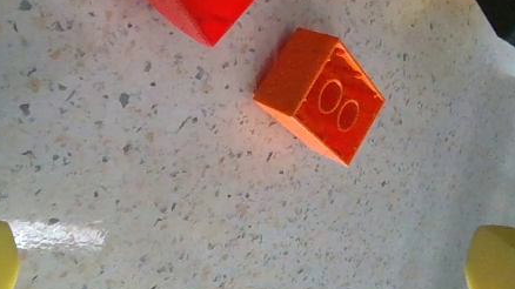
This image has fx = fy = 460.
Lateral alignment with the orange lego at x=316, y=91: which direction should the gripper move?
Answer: right
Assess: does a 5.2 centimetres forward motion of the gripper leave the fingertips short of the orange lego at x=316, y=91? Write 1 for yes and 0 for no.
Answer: 1
